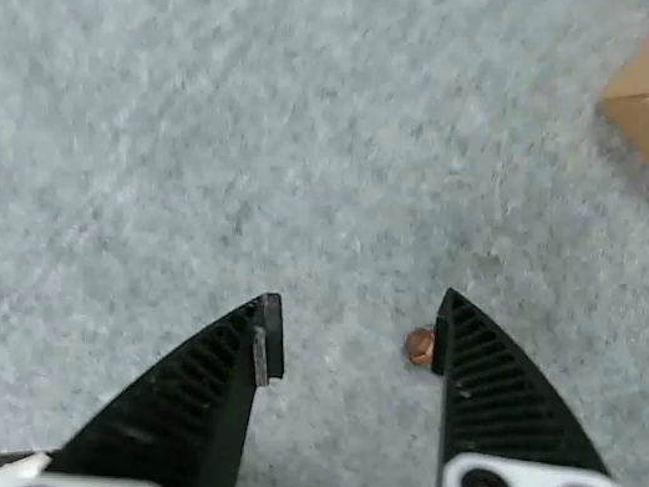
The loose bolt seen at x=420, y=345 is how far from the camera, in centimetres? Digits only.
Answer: 29.5
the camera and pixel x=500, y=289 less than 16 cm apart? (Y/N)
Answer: N
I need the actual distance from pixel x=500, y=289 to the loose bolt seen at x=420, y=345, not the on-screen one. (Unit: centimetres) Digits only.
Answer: 5.3
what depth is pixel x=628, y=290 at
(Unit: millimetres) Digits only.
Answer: 322
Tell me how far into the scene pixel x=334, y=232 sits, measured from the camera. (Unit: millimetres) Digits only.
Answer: 283
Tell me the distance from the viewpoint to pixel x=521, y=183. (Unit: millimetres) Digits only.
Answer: 297
